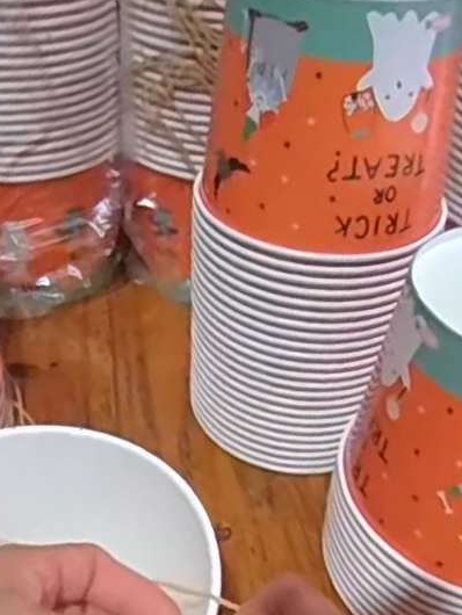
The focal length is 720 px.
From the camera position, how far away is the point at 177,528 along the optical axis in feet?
1.056

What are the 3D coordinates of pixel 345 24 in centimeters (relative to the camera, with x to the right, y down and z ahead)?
(5.6, -13.7, 35.5)

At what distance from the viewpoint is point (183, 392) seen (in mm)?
565

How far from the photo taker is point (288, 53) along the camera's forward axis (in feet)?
1.205

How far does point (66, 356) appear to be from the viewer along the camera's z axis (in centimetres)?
59.4

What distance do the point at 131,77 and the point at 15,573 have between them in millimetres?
425

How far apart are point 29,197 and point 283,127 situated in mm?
269

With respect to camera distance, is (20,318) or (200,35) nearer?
(200,35)

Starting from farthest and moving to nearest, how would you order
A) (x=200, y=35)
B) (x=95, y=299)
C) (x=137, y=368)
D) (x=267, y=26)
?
(x=95, y=299) > (x=137, y=368) > (x=200, y=35) > (x=267, y=26)

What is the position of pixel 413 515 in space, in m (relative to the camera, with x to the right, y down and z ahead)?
(0.092, 0.105, 0.356)

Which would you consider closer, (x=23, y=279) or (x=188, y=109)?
(x=188, y=109)

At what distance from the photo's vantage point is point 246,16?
380 millimetres

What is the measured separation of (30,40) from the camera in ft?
1.667

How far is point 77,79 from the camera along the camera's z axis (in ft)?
1.796

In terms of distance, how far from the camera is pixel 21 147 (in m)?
0.550

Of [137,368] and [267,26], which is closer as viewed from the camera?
[267,26]

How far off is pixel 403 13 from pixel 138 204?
1.010ft

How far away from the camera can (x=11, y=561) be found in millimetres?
236

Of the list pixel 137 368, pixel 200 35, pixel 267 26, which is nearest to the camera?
pixel 267 26

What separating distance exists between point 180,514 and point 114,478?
3.8cm

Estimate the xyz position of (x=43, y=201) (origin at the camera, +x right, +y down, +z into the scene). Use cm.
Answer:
(-15.0, -8.4, 58.1)

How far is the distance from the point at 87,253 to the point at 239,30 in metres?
0.302

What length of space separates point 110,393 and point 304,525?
0.611 feet
